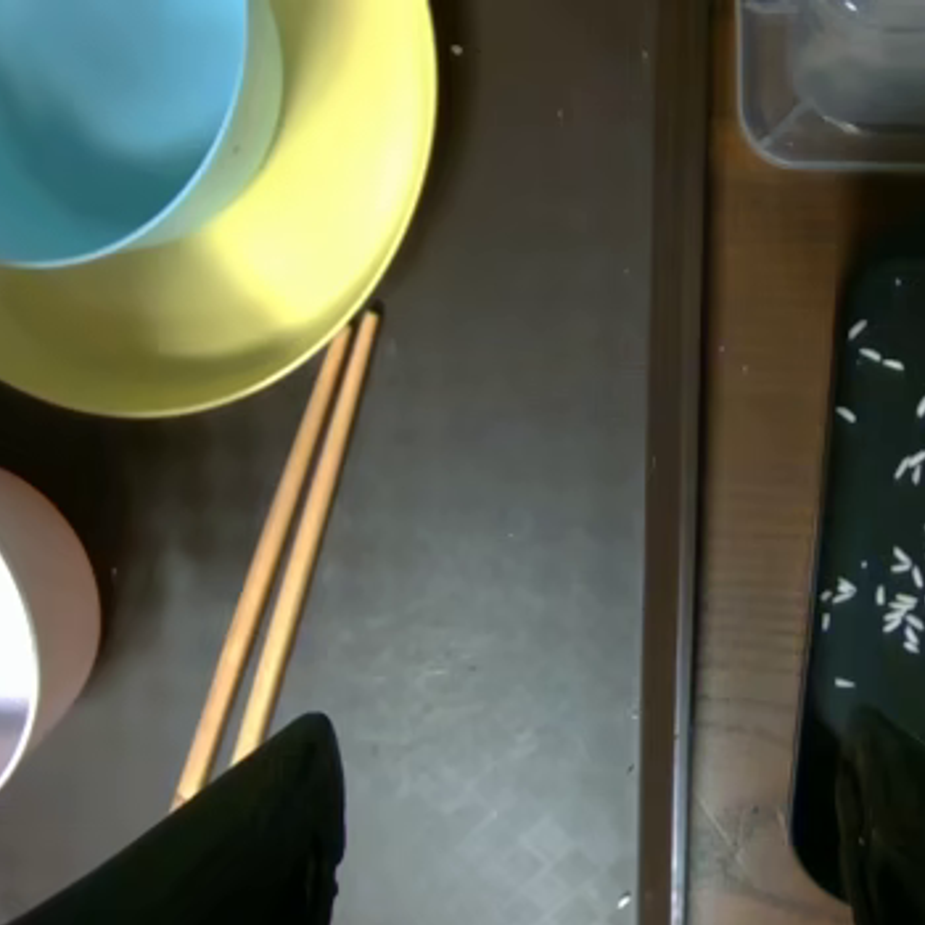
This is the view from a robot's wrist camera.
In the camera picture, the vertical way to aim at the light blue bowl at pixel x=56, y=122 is up.
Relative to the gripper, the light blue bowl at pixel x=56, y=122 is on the left.
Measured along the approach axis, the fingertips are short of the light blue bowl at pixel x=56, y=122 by 21.1 cm.
